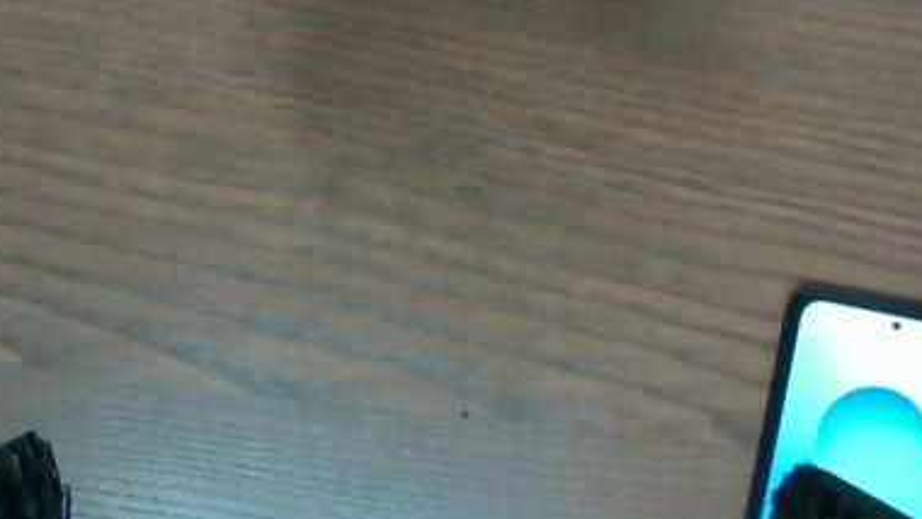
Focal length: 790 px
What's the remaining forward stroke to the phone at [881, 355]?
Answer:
About 162 mm
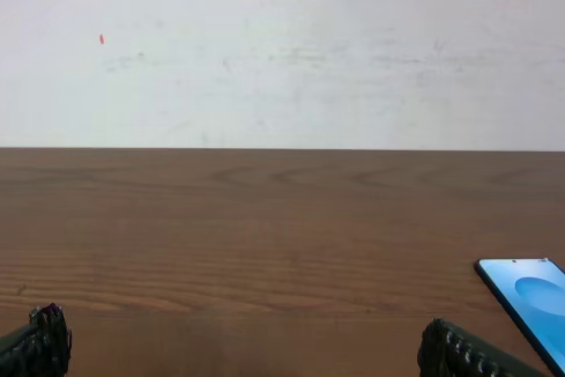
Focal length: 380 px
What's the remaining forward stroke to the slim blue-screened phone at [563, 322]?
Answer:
About 158 mm
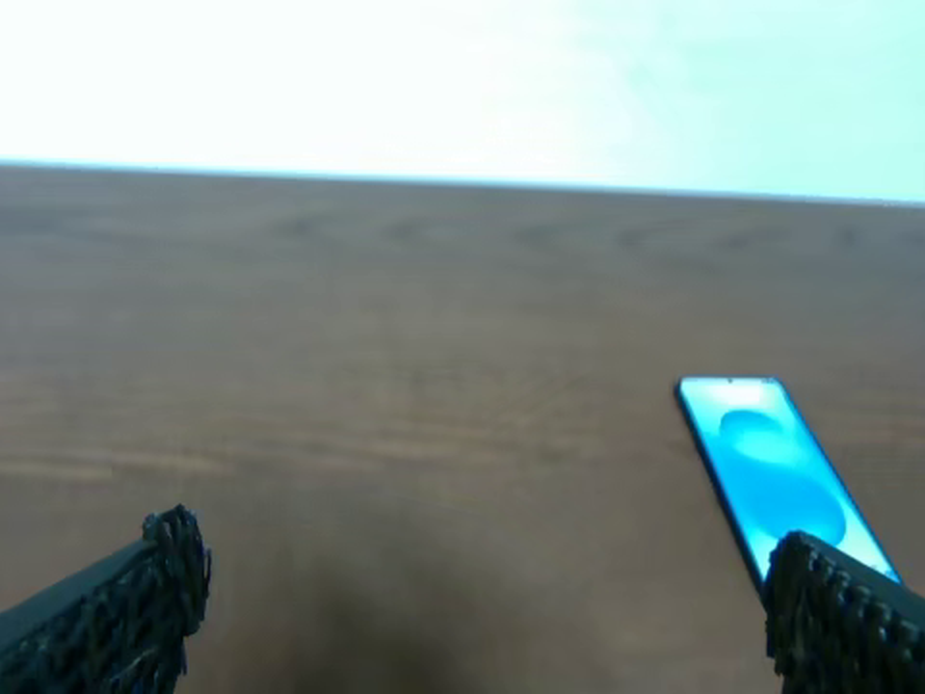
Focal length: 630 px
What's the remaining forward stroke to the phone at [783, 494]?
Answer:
About 206 mm
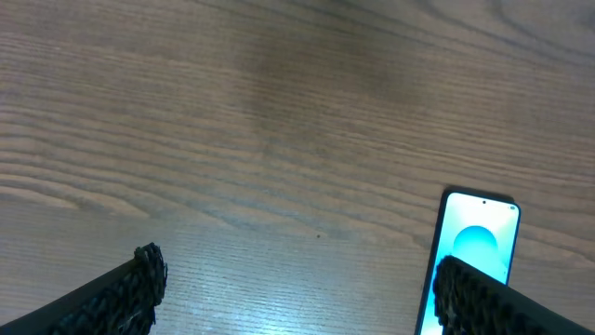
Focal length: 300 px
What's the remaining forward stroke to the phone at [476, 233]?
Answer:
About 153 mm
